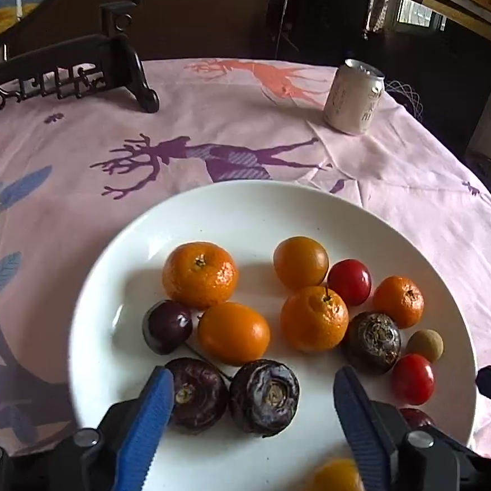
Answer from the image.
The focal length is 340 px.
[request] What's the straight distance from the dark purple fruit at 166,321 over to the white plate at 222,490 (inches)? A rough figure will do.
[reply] About 4 in
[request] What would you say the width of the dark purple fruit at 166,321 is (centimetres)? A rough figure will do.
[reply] About 3 cm
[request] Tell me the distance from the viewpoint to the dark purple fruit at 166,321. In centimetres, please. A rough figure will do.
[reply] About 18 cm
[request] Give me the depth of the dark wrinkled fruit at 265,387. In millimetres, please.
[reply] About 168 mm
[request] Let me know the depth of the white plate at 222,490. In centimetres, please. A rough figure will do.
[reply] About 16 cm
